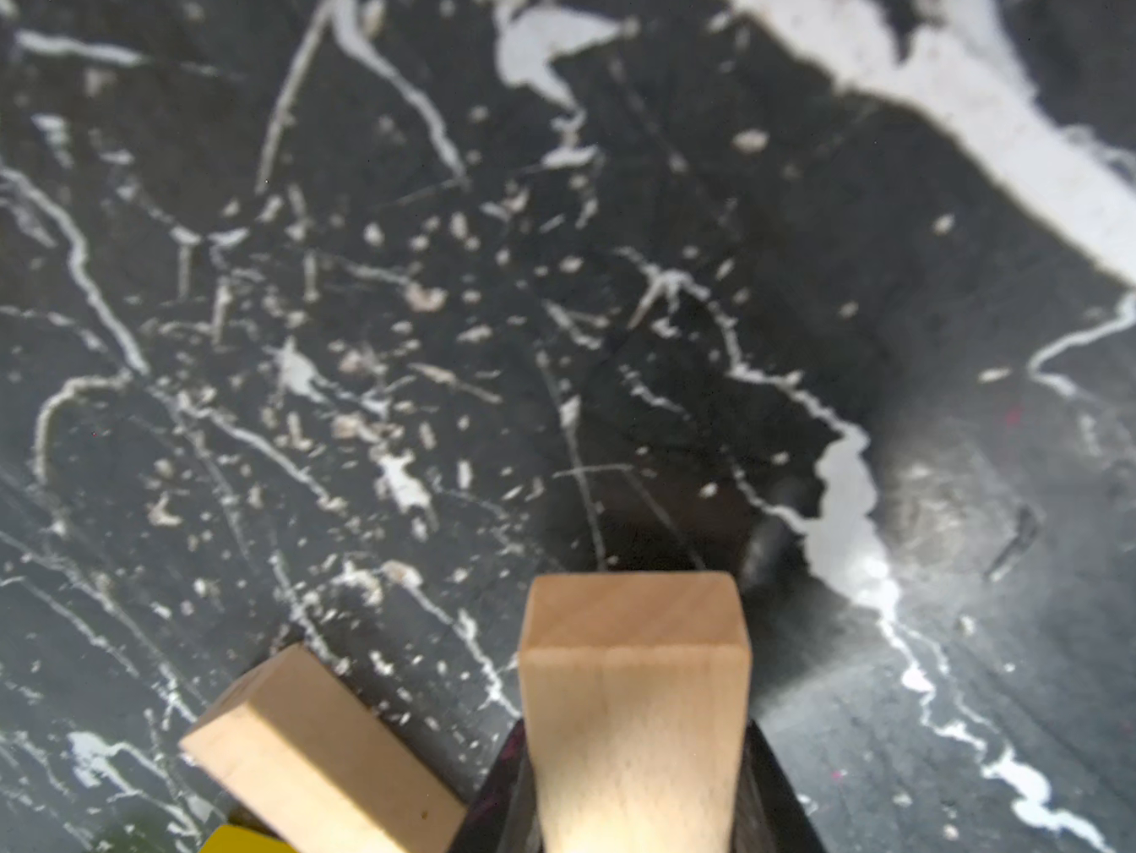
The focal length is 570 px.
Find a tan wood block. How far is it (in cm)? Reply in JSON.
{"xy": [632, 655], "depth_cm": 6.8}
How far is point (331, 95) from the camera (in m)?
0.071
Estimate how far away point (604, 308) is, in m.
0.075
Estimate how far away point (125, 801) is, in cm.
15.4
